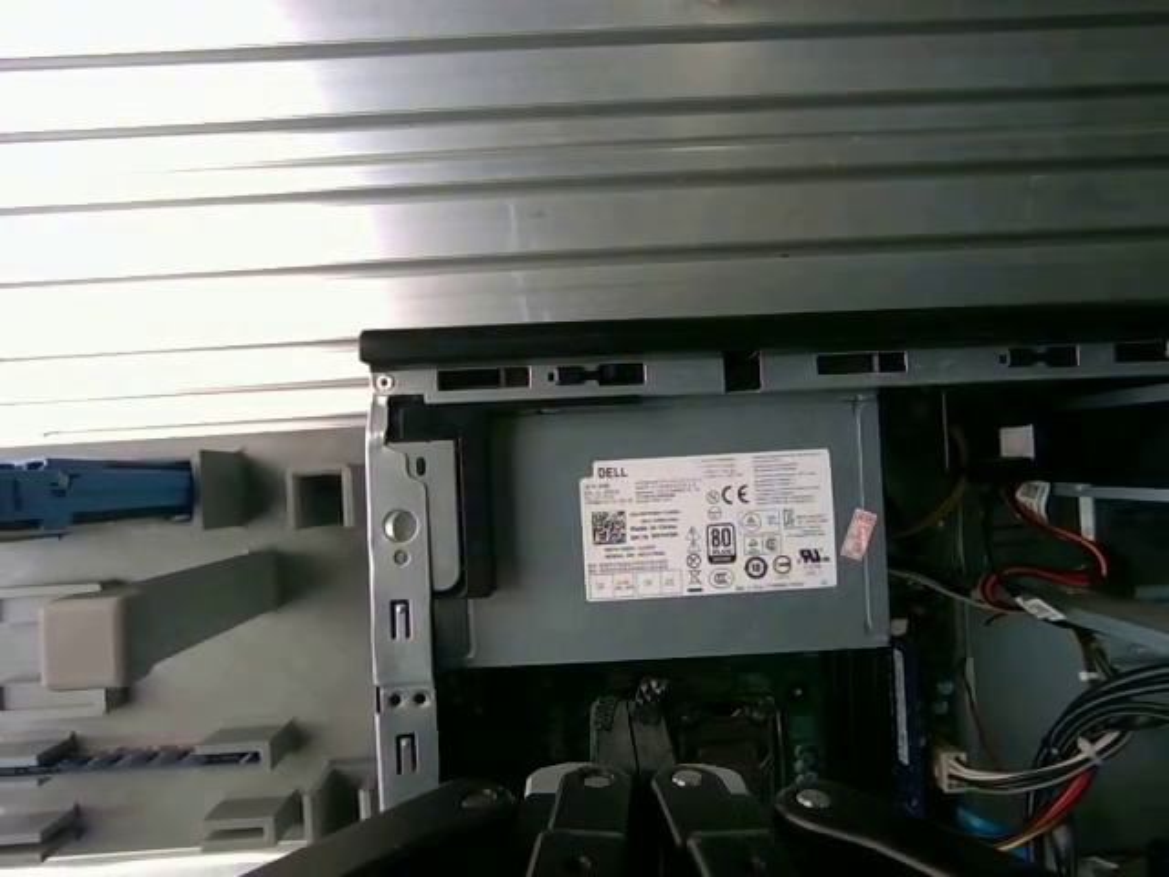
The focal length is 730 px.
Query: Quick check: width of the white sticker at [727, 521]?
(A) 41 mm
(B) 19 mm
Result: A
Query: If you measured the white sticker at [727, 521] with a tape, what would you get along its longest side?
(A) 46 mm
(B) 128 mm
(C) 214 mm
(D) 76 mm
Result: D
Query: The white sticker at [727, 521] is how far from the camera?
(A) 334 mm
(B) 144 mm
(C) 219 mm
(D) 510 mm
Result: C
